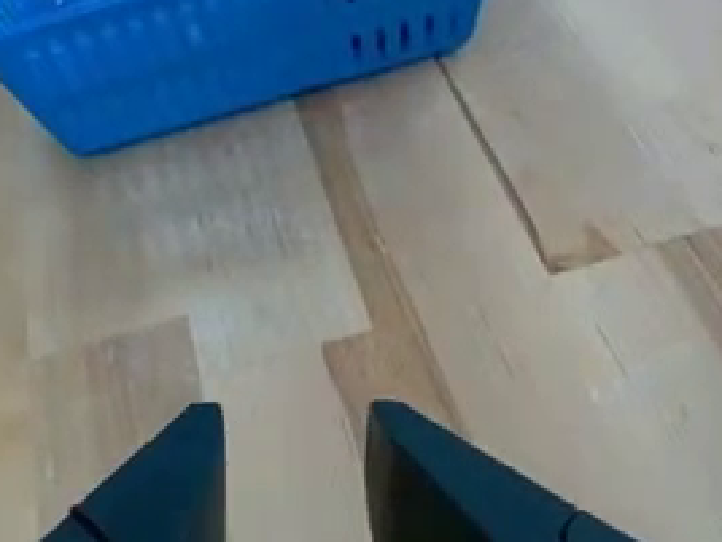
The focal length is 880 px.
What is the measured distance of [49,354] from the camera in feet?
0.721

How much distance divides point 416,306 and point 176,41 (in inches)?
3.73

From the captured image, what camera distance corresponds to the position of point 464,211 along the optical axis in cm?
23.3

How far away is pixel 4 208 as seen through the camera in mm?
255

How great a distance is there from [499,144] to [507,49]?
38 millimetres

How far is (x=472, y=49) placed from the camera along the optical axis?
27.0cm

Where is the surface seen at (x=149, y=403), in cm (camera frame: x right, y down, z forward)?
(-5.2, 3.2, 20.8)

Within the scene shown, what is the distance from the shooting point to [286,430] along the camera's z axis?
0.200m

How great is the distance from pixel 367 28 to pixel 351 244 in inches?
2.50

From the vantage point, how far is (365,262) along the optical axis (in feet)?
0.744

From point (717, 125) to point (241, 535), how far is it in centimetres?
15.9

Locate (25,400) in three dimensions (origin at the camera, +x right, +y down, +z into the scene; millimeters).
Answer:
(-86, 33, 212)

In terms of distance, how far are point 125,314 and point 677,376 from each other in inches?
5.23

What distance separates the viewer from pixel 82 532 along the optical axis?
0.068 metres

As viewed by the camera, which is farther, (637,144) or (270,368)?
(637,144)

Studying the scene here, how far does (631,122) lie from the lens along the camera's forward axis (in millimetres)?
245

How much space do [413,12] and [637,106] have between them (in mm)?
65

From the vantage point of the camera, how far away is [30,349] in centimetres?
22.2

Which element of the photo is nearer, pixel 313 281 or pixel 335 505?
pixel 335 505

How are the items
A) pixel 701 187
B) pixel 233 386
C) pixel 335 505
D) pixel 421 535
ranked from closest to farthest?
pixel 421 535 → pixel 335 505 → pixel 233 386 → pixel 701 187

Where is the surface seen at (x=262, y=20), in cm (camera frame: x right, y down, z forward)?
(-2.7, -6.7, 23.4)

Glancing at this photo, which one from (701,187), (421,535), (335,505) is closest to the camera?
(421,535)

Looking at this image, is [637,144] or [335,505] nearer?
[335,505]
